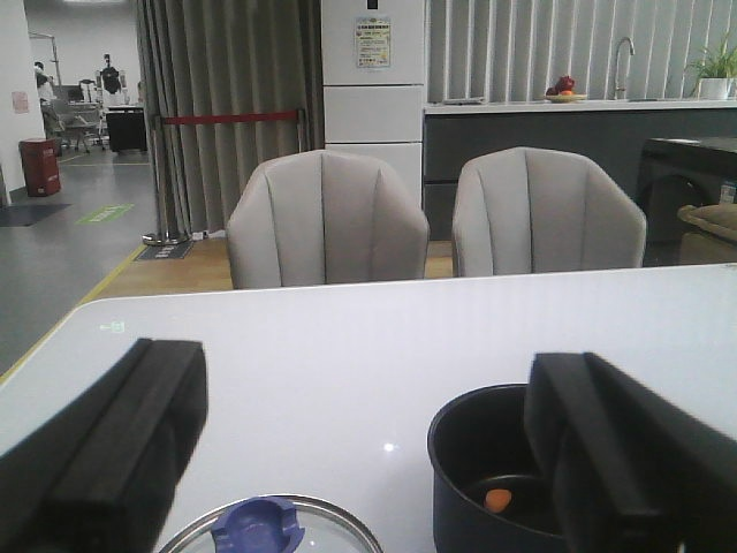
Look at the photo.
Point (309, 187) nearer to the lens than point (151, 477)? Answer yes or no. -> no
How far is point (662, 491) away from point (309, 187)? Reply in plain English. -> roughly 1.375 m
Is point (670, 154) at less than 4.1 m from the camera? Answer yes or no. -> yes
Find the distance between point (662, 491) and the camera. Reply in plain English. -> Maybe 0.077 m.
Need depth of point (279, 311) from the camera. Reply in plain English. -> About 0.852 m from the camera.
